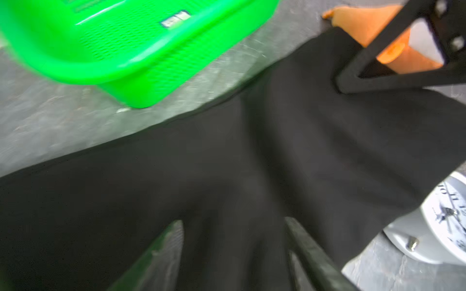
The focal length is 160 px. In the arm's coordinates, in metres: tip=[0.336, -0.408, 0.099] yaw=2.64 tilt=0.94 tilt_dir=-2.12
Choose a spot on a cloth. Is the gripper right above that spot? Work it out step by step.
Cloth: at (293, 149)
Spot straight below the gripper: (227, 230)
Offset right in the picture ≈ 0.060 m
Offset up in the picture ≈ 0.064 m
Picture right, in the arm's axes = (cos(yaw), sin(yaw)) = (cos(2.64), sin(2.64)) = (-0.877, 0.481)
Picture up, in the arm's axes = (-sin(yaw), cos(yaw)) = (-0.481, -0.877)
Move = offset right * picture right + offset up * picture up = 0.060 * (-0.877, 0.481) + 0.064 * (-0.481, -0.877) = (-0.083, -0.027) m
New position = tip + move = (0.336, -0.408) + (-0.083, -0.027) = (0.253, -0.435) m
Distance to move = sqrt((-0.083)^2 + (-0.027)^2) = 0.087 m
Lined up (within 0.02 m)? 0.087 >= 0.02, so no
